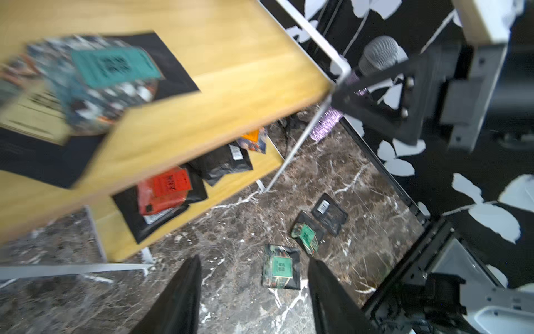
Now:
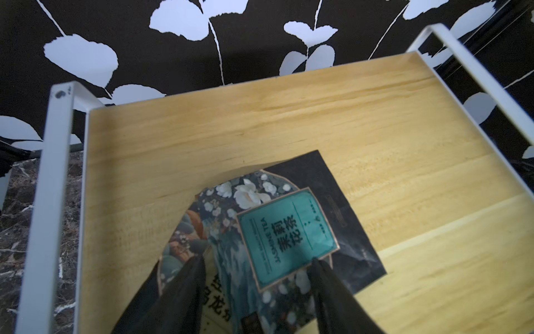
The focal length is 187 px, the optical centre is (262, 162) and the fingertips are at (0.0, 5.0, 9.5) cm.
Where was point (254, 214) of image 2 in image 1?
[86, 52]
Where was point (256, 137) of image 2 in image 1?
[95, 17]
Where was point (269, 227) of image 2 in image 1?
[100, 60]
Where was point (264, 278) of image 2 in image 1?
[91, 83]
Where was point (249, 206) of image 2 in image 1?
[81, 49]
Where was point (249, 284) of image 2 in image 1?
[76, 85]
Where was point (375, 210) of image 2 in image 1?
[194, 59]
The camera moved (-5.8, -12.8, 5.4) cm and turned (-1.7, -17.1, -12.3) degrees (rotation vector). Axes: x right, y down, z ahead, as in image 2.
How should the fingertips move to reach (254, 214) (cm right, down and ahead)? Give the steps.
In image 1: (86, 52)
Lens distortion: small
Corrected for the turn = (86, 52) rotated by (1.7, 17.1, 12.3) degrees = (189, 41)
Disparity in y = 41 - 214 = -173 px
Pixels from centre = 41 - 162 = -121 px
Depth = (focal length × move down - pixels from centre × move ahead) / disparity = (187 × (-12.8) - (-121) × 5.4) / (-173) = (-2393.6 - (-653.4)) / (-173) = -1740.2 / (-173) = 10.1 cm
Right of the camera ≈ -0.4 cm
Down from the camera ≈ 2.6 cm
From the fingertips = (right, down, depth) - fingertips = (-0.4, 2.6, 10.1) - (0.0, 5.0, 9.5) = (-0.4, -2.4, 0.6) cm
Is that point where the fingertips would close? no
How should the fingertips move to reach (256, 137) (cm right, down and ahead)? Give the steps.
In image 1: (95, 17)
Lens distortion: small
Corrected for the turn = (95, 17) rotated by (1.7, 17.1, 12.3) degrees = (201, 10)
Disparity in y = 10 - 137 = -127 px
Pixels from centre = 10 - 162 = -152 px
Depth = (focal length × move down - pixels from centre × move ahead) / disparity = (187 × (-12.8) - (-152) × 5.4) / (-127) = (-2393.6 - (-820.8)) / (-127) = -1572.8 / (-127) = 12.4 cm
Right of the camera ≈ -0.4 cm
Down from the camera ≈ -1.5 cm
From the fingertips = (right, down, depth) - fingertips = (-0.4, -1.5, 12.4) - (0.0, 5.0, 9.5) = (-0.4, -6.5, 2.9) cm
Is that point where the fingertips would close? no
